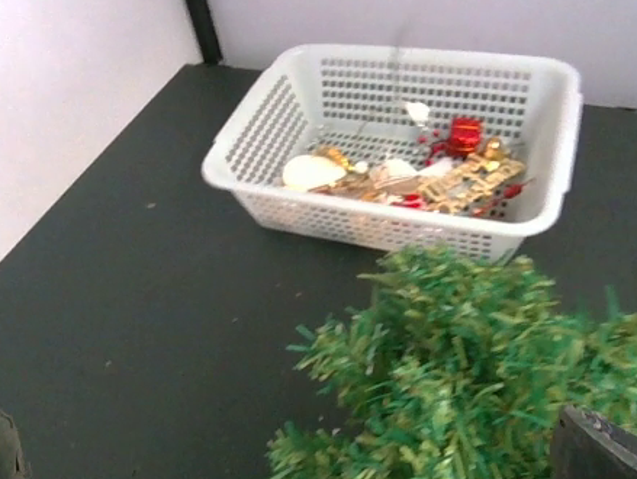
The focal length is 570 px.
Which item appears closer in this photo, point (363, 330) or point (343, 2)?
point (363, 330)

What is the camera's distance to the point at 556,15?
72.7 cm

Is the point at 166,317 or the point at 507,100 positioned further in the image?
the point at 507,100

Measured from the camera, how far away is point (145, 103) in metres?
0.877

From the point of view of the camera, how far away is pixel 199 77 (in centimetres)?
90.7

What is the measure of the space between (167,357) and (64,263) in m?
0.209

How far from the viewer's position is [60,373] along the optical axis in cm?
56.5

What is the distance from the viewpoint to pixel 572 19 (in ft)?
2.377

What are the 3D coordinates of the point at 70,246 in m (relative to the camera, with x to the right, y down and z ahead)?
(-0.309, 0.008, 0.689)

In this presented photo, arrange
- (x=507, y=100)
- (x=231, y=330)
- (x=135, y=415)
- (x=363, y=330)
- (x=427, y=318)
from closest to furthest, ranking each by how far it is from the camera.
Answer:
(x=427, y=318)
(x=363, y=330)
(x=135, y=415)
(x=231, y=330)
(x=507, y=100)

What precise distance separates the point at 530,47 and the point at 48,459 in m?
0.748

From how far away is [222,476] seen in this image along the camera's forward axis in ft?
1.561

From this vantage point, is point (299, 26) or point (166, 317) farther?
point (299, 26)

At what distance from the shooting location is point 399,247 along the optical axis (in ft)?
1.942

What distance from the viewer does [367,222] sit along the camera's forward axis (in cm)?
56.1

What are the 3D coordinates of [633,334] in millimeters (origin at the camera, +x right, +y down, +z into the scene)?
(122, 37, 226)

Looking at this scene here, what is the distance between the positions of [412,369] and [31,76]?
645 mm

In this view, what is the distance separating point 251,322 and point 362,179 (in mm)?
217

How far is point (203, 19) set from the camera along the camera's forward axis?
92.4cm

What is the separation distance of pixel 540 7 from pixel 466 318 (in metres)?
0.617

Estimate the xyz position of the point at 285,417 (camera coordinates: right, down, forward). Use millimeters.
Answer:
(-30, 159, 505)

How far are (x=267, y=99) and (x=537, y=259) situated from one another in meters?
0.351

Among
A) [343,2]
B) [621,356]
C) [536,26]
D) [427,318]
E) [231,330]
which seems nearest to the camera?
[621,356]
